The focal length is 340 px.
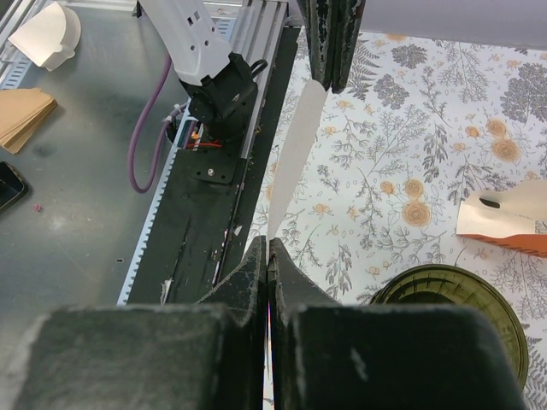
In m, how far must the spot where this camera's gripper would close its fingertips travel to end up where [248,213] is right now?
0.36

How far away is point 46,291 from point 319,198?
1.372 feet

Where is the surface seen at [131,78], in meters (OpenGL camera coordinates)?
(-0.261, 0.237, -0.616)

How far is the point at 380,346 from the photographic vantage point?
31 millimetres

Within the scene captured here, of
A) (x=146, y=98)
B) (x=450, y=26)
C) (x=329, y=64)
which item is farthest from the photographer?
(x=450, y=26)

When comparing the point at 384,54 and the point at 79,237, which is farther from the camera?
the point at 384,54

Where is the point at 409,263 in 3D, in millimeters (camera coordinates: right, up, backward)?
(189, -79, -459)

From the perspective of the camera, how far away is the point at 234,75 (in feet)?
1.41

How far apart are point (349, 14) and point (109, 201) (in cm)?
50.4

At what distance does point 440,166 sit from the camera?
509 mm

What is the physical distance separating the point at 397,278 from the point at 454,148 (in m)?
0.36

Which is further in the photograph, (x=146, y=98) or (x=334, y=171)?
(x=146, y=98)

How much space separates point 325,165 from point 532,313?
0.34 meters

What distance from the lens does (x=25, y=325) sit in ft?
1.51

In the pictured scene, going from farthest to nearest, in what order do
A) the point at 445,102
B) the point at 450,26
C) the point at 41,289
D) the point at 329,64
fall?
the point at 450,26 > the point at 445,102 > the point at 41,289 > the point at 329,64

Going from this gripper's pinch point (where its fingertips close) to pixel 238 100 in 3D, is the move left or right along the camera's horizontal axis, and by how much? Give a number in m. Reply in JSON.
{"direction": "left", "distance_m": 0.042}

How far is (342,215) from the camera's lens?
19.36 inches

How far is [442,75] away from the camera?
574mm

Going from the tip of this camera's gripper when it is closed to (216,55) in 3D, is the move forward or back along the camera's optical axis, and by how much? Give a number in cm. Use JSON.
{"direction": "forward", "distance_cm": 24.8}

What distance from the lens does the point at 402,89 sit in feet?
1.86

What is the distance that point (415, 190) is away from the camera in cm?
49.9

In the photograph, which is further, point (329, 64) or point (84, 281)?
point (84, 281)

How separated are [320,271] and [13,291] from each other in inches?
17.43

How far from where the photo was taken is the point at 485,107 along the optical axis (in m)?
0.54

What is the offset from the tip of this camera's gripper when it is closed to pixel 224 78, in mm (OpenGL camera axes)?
(-58, 178, -270)

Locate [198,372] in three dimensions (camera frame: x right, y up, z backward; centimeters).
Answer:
(-0.7, -1.5, -3.0)

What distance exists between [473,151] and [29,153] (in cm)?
73.1
